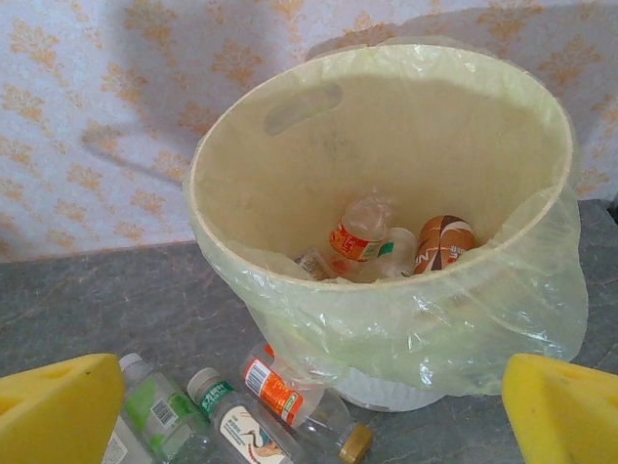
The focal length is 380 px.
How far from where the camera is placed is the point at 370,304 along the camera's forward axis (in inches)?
7.50

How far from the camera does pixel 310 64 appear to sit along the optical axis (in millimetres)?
360

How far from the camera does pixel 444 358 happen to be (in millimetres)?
184

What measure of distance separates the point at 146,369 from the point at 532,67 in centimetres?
56.3

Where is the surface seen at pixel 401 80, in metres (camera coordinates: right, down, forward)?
(0.089, -0.145, 0.361)

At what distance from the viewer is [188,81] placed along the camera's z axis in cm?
44.4

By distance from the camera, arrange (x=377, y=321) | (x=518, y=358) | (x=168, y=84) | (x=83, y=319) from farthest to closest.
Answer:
(x=83, y=319) > (x=168, y=84) > (x=377, y=321) > (x=518, y=358)

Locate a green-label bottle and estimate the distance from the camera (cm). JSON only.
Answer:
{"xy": [155, 412], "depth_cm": 42.1}

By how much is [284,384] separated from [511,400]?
349 mm

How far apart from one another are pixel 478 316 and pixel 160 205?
1.771 ft

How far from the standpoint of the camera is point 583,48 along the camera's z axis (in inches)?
15.43

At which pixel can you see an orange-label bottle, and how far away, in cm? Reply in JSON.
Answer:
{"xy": [299, 401], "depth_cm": 40.0}

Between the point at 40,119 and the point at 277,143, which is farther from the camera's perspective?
the point at 40,119

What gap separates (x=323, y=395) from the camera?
40.7 cm

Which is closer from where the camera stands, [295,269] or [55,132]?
[295,269]

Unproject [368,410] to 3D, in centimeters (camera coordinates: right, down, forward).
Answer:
(6.8, 20.3, 43.3)

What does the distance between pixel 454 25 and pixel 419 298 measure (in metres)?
0.325

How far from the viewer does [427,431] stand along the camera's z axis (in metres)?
0.407

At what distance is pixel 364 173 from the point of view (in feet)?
1.491
